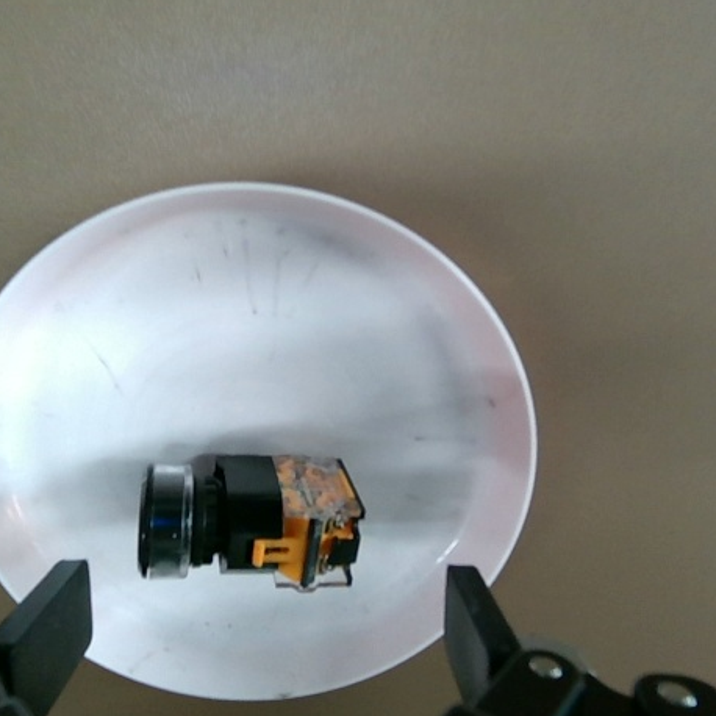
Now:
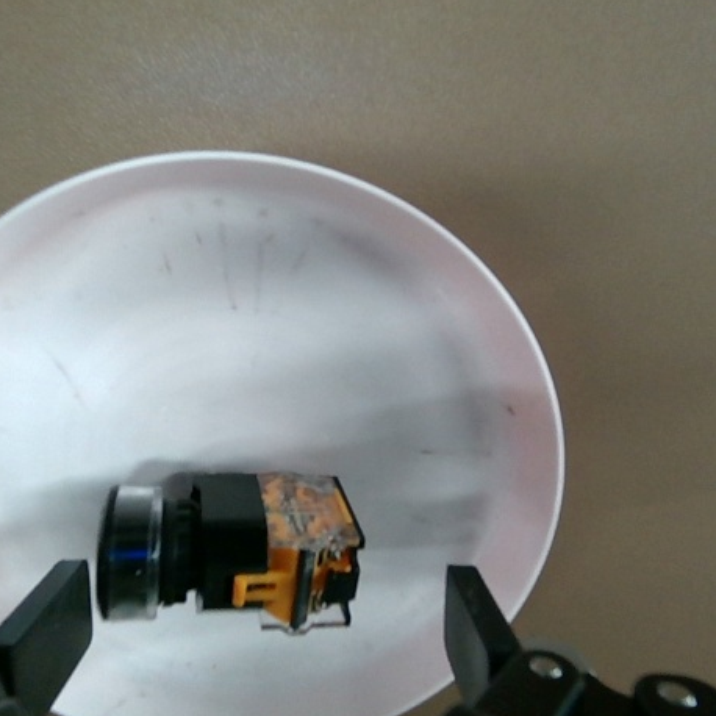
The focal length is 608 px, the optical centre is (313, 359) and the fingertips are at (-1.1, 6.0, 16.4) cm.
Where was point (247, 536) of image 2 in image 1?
[265, 507]
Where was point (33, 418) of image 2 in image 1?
[78, 405]
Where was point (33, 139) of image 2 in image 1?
[86, 167]
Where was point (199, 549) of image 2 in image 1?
[224, 518]
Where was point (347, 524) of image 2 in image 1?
[350, 499]
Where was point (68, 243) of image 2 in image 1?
[113, 256]
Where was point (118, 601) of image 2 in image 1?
[157, 560]
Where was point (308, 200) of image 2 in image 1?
[320, 221]
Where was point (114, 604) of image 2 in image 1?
[154, 563]
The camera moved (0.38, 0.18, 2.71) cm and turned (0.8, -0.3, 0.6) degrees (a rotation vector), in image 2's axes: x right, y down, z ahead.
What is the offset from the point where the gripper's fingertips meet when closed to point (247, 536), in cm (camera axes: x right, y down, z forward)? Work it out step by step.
In image 1: (265, 507)
Lens distortion: small
With the camera's turn undone = (265, 507) rotated by (-0.8, 0.3, -0.6) degrees = (270, 516)
Parallax in x = 270 - 247 = 23 px
Pixels from centre = 270 - 313 = -43 px
Depth = (focal length × move right - pixels from centre × move ahead) / parallax = (608 × 0.38 - (-43) × 2.71) / 23 = (231.04 - (-116.53)) / 23 = 347.57 / 23 = 15.1 cm
Right of the camera = (x - centre x) × depth / focal length = (247 - 313) × 15.1 / 608 = -1.6 cm
Down from the camera = (y - centre y) × depth / focal length = (536 - 359) × 15.1 / 608 = 4.4 cm
From the fingertips = (right, down, depth) - fingertips = (-1.6, 4.4, 15.1) - (-1.1, 6.0, 16.4) = (-0.5, -1.6, -1.3) cm
Between the fingers? maybe
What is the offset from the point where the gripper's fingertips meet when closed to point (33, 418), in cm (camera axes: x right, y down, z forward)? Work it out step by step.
In image 1: (78, 405)
Lens distortion: small
With the camera's turn undone = (78, 405) rotated by (-0.8, 0.3, -0.6) degrees = (82, 416)
Parallax in x = 82 - 33 = 49 px
Pixels from centre = 82 - 313 = -231 px
Depth = (focal length × move right - pixels from centre × move ahead) / parallax = (608 × 0.38 - (-231) × 2.71) / 49 = (231.04 - (-626.01)) / 49 = 857.05 / 49 = 17.5 cm
Right of the camera = (x - centre x) × depth / focal length = (33 - 313) × 17.5 / 608 = -8.1 cm
Down from the camera = (y - centre y) × depth / focal length = (418 - 359) × 17.5 / 608 = 1.7 cm
From the fingertips = (right, down, depth) - fingertips = (-8.1, 1.7, 17.5) - (-1.1, 6.0, 16.4) = (-7.0, -4.3, 1.1) cm
Between the fingers? no
